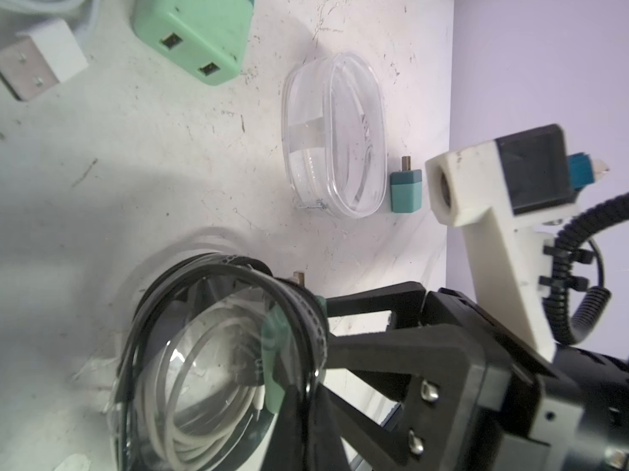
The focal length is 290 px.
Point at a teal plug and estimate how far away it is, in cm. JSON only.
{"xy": [404, 180], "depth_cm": 33.3}
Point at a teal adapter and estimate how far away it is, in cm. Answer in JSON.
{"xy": [192, 24], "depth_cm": 11.0}
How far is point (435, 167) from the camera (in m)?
0.13
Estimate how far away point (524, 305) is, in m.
0.12
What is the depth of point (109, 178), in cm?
11.2
